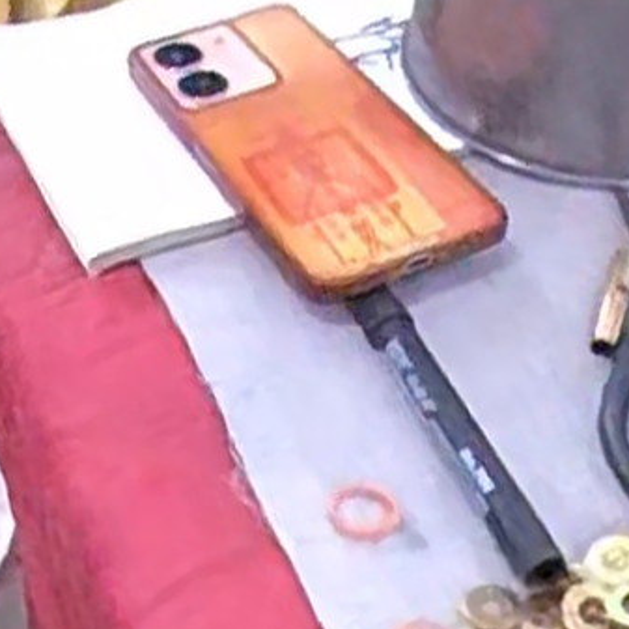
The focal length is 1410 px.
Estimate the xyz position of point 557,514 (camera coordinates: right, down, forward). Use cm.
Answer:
(6.8, 5.6, 41.7)

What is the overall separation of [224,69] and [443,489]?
192 mm

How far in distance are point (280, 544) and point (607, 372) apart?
120 millimetres

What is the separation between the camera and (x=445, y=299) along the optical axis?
474 mm

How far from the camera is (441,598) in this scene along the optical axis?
0.41 m

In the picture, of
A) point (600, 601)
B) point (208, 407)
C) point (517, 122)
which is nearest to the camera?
point (600, 601)

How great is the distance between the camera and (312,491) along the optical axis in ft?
1.40

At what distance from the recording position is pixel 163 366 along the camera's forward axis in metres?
0.46

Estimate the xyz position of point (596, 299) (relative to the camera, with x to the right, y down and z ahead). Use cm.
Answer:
(9.2, -0.5, 48.0)

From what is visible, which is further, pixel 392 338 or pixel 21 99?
pixel 21 99

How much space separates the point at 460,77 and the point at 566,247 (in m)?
0.08

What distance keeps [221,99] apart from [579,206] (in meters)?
0.13

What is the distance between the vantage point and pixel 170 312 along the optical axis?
18.66 inches

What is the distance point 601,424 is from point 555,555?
5.2 centimetres

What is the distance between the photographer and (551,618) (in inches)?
15.76

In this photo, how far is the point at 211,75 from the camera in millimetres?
528

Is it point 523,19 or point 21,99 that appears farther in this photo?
point 21,99

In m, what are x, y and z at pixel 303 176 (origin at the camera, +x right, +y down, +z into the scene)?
(-0.004, -0.048, 0.487)

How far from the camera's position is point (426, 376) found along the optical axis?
1.472 ft

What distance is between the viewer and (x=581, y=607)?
1.315 feet

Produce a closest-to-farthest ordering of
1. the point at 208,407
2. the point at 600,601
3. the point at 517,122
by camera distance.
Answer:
the point at 600,601 < the point at 208,407 < the point at 517,122

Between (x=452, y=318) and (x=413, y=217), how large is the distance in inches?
1.42
